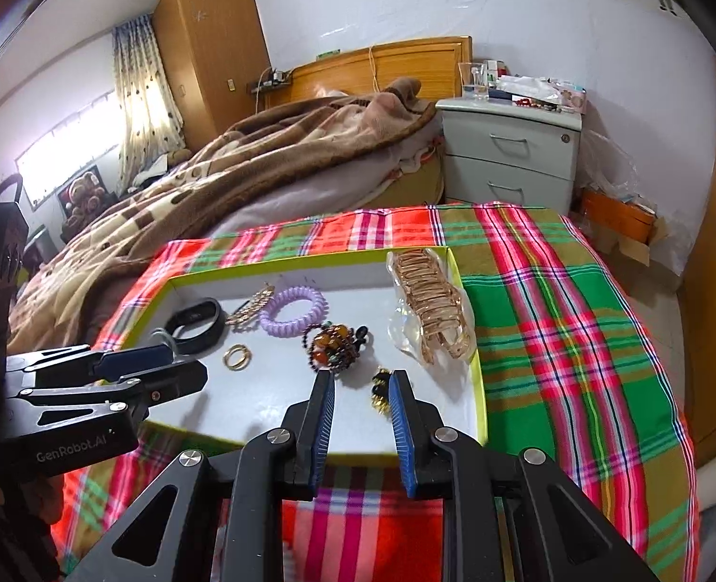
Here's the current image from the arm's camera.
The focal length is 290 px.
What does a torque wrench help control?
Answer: How tightly a bolt is turned
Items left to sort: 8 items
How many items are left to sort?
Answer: 8 items
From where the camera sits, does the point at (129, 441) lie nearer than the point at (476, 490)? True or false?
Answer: false
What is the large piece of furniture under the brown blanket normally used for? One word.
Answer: Sleeping
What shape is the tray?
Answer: The tray is rectangular.
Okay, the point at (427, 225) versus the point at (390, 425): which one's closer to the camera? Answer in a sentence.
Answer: Of the point at (427, 225) and the point at (390, 425), nearest the camera position is the point at (390, 425).
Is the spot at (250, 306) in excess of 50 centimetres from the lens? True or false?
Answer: false
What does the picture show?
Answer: Gripper jaws reach toward a white tray of hair accessories and jewellery on a plaid cloth, with a bedroom behind.
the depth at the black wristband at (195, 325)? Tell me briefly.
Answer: The black wristband at (195, 325) sits 24.2 centimetres from the camera.
